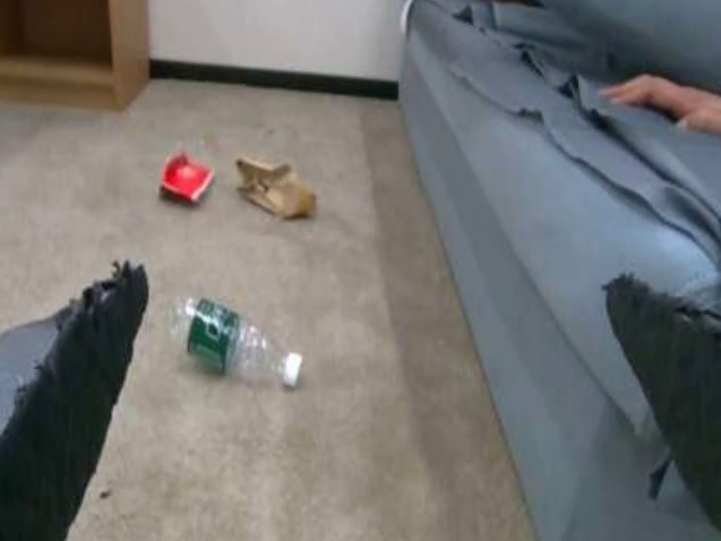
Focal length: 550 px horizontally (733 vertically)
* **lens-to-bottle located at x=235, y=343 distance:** 28.0 inches
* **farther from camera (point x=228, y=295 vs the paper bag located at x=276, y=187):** the paper bag located at x=276, y=187
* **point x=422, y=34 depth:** 49.8 inches
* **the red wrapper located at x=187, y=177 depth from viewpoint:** 44.3 inches
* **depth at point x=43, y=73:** 57.3 inches
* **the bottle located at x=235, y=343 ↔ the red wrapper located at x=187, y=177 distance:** 19.9 inches
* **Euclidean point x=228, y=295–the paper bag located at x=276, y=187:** 11.3 inches
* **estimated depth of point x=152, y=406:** 26.4 inches
